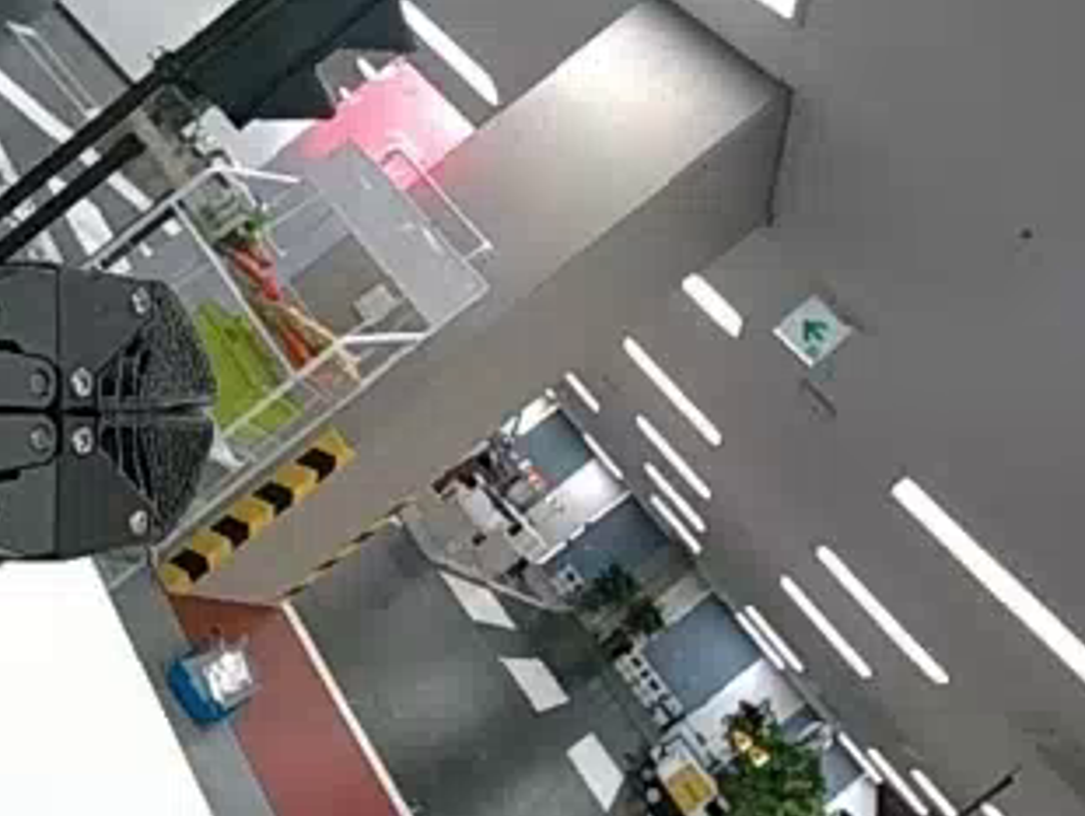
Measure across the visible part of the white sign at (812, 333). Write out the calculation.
Physical size ≈ 23.8 cm
Endpoints: (793, 352), (833, 313)
Size in pixels = √((833 - 793)² + (352 - 313)²) = 56 px
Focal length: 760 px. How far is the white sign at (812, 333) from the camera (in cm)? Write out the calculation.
Distance = focal length × physical size / size in pixels = 760 × 23.8 / 56 = 323.0 cm
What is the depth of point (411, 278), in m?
2.155
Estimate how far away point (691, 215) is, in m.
2.828
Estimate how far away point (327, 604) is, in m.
3.981
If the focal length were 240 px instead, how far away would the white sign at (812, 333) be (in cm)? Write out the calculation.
Distance = focal length × physical size / size in pixels = 240 × 23.8 / 56 = 102.0 cm
